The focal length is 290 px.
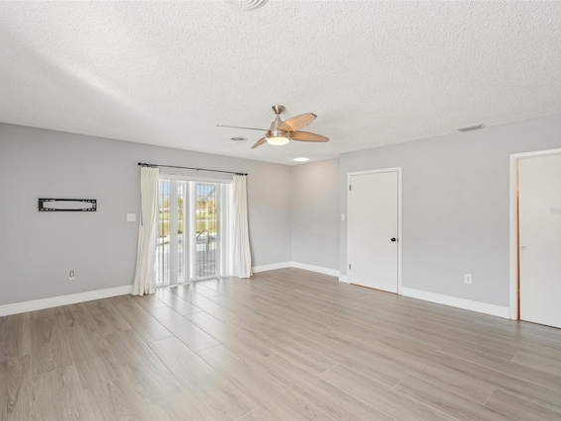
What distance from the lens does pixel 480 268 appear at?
4.16 meters

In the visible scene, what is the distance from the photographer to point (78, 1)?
1.60m

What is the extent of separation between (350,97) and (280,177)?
13.6 ft

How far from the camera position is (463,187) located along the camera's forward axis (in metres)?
4.34

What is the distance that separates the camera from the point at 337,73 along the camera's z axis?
2519 mm

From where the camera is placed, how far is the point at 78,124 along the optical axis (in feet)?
12.6

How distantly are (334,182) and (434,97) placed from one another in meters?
3.38

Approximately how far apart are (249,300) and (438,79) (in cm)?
372

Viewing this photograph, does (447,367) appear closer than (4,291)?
Yes

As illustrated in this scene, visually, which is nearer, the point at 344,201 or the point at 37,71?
the point at 37,71

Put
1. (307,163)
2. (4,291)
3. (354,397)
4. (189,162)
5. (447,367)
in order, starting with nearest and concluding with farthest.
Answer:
(354,397)
(447,367)
(4,291)
(189,162)
(307,163)

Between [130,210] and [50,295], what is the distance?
65.7 inches

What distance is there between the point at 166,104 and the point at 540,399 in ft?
13.9

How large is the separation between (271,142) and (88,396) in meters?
2.82

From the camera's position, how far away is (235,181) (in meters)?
6.12

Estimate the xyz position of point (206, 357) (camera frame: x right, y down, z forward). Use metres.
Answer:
(-0.71, 1.41, 2.75)

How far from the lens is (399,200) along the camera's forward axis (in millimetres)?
5033

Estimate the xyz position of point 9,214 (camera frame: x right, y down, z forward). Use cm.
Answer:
(-370, 6, 379)

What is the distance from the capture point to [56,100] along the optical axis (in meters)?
3.02

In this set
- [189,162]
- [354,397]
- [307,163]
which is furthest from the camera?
[307,163]

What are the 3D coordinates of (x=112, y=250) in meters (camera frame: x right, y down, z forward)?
(-2.78, 0.66, 4.64)

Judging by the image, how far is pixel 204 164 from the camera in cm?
574

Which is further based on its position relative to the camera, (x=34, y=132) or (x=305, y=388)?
(x=34, y=132)
